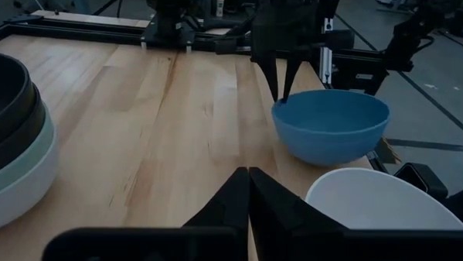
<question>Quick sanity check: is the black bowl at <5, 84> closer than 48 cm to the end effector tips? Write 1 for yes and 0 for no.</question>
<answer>1</answer>
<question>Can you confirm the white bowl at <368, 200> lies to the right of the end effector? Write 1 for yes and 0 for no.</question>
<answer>1</answer>
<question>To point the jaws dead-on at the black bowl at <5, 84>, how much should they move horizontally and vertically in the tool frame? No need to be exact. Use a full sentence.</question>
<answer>To center the black bowl at <5, 84> on the tool axis, the gripper moves 23 cm to the left and 2 cm up.</answer>
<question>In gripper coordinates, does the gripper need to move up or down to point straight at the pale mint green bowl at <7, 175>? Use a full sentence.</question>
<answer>To aim directly at the pale mint green bowl at <7, 175>, the end effector must shift, in its own frame, down.</answer>
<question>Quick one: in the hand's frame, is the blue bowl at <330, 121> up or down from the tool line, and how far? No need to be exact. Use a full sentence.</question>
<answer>The up/down move of the end effector in its own frame that lines it up with the blue bowl at <330, 121> is 5 cm down.</answer>
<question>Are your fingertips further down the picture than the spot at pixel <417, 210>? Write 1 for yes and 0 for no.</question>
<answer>0.</answer>
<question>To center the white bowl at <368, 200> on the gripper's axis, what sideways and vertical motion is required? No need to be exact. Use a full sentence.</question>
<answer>The alignment correction needed for the white bowl at <368, 200> in the end effector's frame is 14 cm to the right and 10 cm down.</answer>
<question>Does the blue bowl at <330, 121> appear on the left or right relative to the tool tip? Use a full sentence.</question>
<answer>Relative to the end effector, the blue bowl at <330, 121> falls on the right.</answer>
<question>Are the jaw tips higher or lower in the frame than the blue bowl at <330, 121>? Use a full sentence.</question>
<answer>In the frame, the jaw tips appear lower than the blue bowl at <330, 121>.</answer>
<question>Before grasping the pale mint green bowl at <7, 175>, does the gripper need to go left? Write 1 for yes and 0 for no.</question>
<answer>1</answer>
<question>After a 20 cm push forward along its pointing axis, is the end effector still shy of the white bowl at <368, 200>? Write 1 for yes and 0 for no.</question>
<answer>0</answer>
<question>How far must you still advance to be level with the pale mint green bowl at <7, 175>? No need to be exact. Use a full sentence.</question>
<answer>Moving straight along its axis, the tool tip reaches the level of the pale mint green bowl at <7, 175> after 8 cm.</answer>
